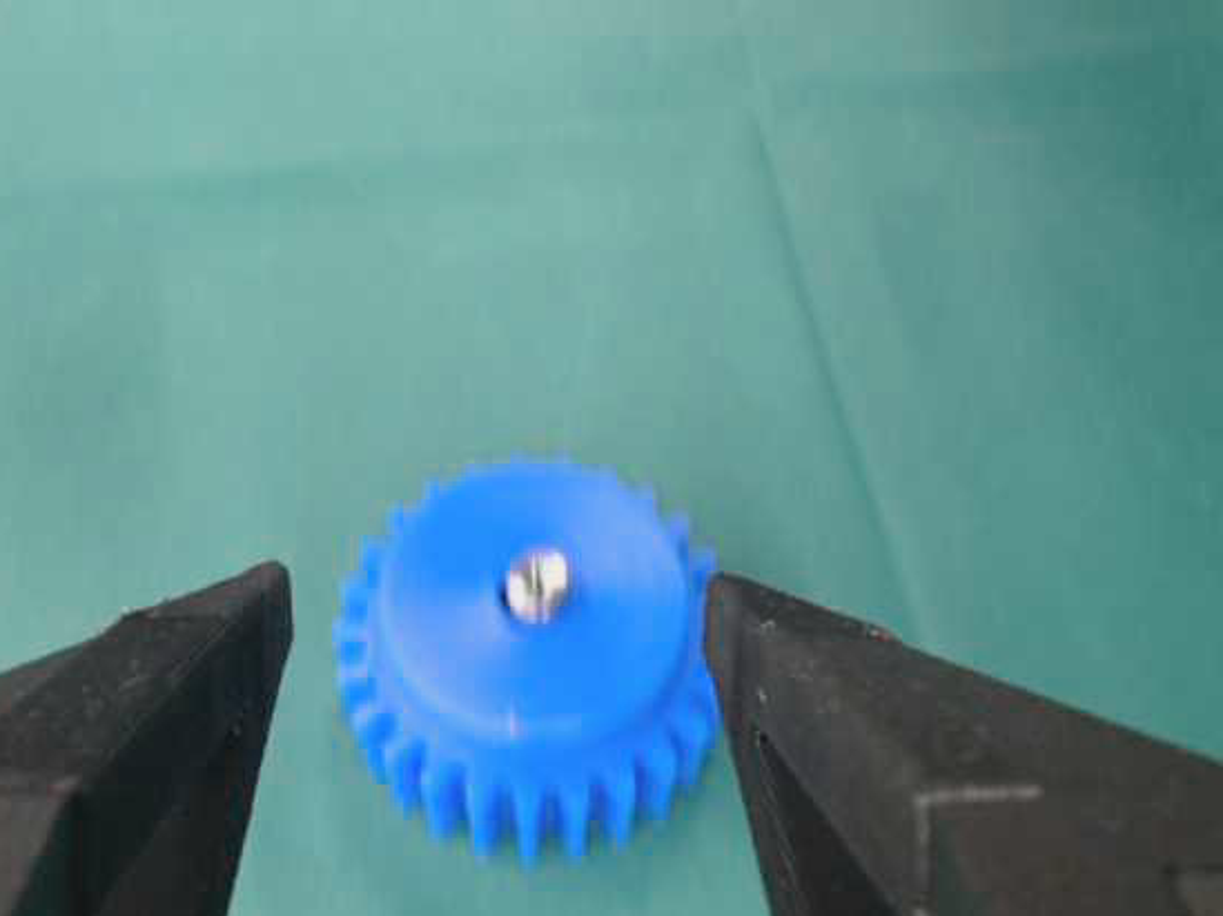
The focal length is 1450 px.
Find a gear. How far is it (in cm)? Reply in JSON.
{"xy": [531, 651], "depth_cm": 26.6}
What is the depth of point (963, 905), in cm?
8.9
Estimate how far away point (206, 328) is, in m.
0.36
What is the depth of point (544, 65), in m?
0.40
